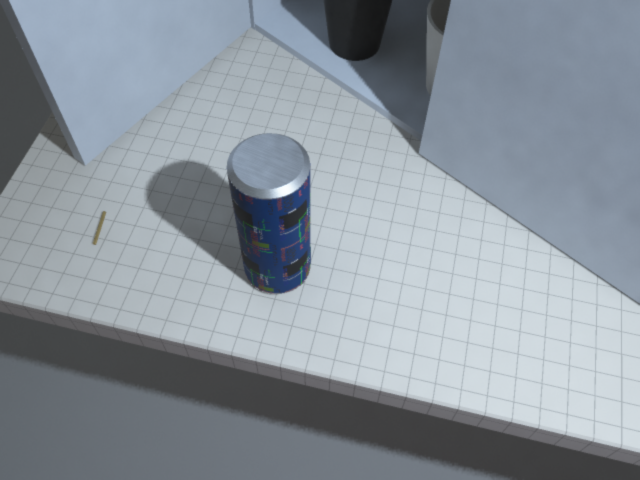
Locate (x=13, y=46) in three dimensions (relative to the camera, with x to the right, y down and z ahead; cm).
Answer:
(-72.9, -46.0, 155.9)

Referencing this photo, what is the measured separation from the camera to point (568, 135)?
452 millimetres

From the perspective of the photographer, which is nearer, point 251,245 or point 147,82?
point 251,245

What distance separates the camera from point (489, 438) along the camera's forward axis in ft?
3.518

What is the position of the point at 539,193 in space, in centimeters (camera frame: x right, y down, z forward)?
(17.0, -3.6, 50.9)

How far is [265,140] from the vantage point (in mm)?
421

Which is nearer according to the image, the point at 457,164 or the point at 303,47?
the point at 457,164

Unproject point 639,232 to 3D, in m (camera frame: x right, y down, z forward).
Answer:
(0.225, -0.005, 0.462)

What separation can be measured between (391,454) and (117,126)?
715 millimetres

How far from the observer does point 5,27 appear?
1.594m

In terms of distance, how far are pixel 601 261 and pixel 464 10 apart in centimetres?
21.9

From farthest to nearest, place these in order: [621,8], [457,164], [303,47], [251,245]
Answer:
1. [303,47]
2. [457,164]
3. [251,245]
4. [621,8]

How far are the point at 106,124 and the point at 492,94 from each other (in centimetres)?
32.5

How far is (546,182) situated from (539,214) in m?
0.037

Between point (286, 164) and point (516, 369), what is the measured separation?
229mm

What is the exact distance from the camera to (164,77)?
60.2 cm

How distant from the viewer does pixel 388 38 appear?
65.9 cm

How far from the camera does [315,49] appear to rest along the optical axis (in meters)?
0.650

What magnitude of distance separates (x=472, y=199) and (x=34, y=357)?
885 millimetres

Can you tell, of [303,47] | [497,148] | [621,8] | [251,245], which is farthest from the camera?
[303,47]

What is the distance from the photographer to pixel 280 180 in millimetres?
404

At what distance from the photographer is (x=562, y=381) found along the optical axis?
47.7cm

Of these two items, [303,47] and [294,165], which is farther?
[303,47]
